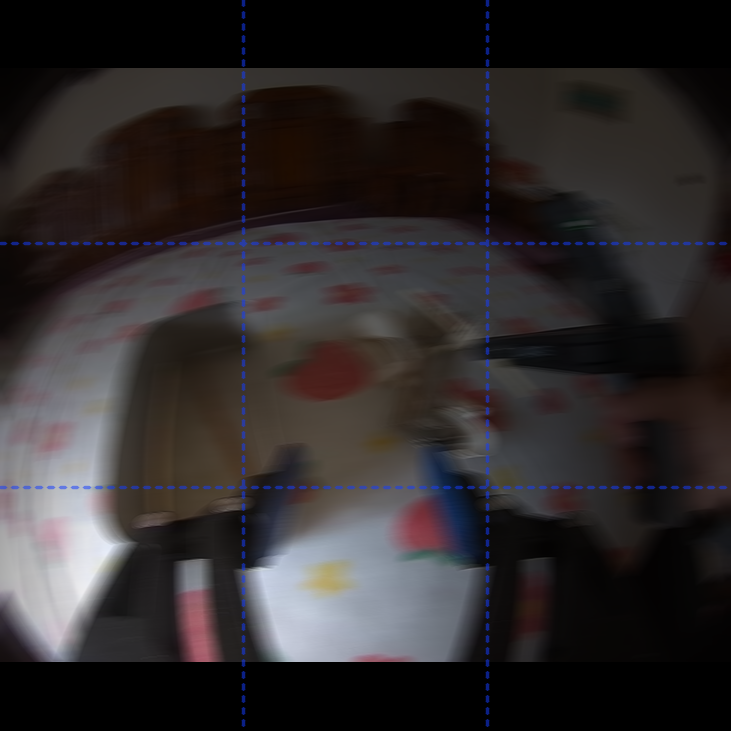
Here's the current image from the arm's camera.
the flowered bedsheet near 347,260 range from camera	43.1cm
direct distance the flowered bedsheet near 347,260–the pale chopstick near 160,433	37.0cm
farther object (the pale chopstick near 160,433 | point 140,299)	point 140,299
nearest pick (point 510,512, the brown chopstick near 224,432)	point 510,512
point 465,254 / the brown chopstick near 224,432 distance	52.9cm
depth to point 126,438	14.9cm
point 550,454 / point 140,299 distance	59.7cm
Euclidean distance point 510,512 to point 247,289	39.2cm
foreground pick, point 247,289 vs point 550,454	point 550,454
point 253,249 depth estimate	46.1cm
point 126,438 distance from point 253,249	42.6cm
